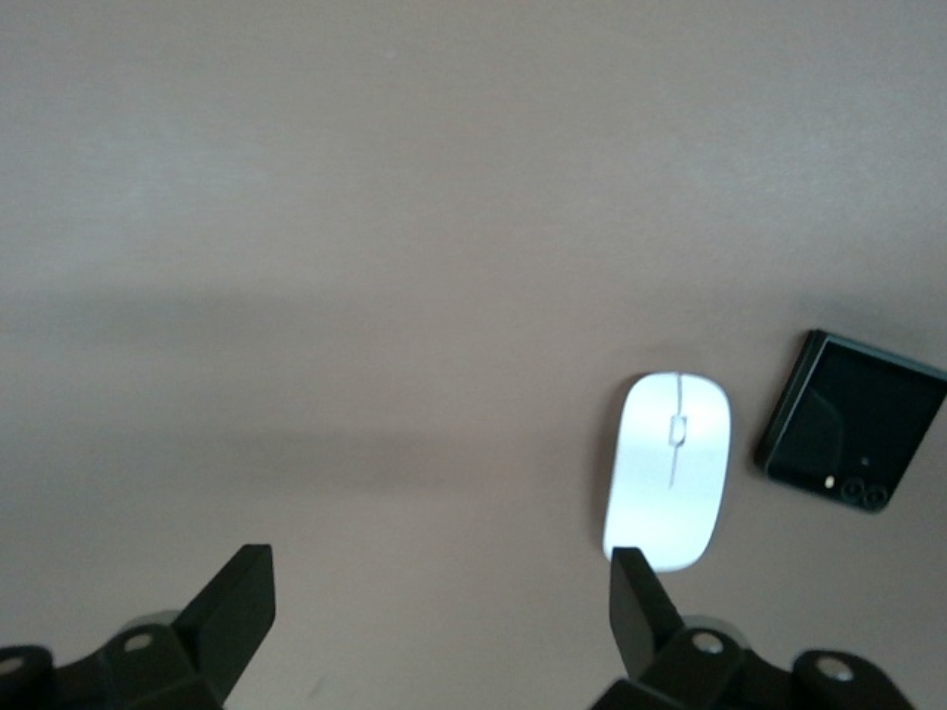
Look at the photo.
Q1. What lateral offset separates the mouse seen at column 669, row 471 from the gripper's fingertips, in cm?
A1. Right: 10.7 centimetres.

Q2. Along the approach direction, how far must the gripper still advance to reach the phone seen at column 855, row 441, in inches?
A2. 5.2 inches.

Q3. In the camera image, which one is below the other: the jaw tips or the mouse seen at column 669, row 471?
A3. The jaw tips.

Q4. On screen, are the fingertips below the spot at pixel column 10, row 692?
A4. No.

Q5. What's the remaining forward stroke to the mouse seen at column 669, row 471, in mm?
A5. 127 millimetres.

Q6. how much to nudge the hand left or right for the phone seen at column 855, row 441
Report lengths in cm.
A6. Right: 20.7 centimetres.

